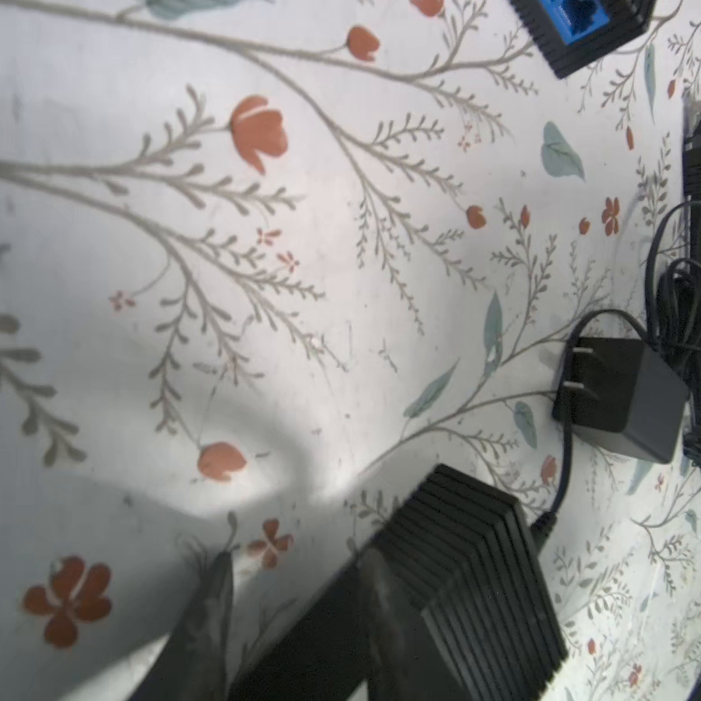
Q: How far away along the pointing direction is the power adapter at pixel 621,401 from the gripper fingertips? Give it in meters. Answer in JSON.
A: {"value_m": 0.060}
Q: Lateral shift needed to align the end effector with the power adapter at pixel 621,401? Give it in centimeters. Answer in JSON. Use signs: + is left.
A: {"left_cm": -12.2}
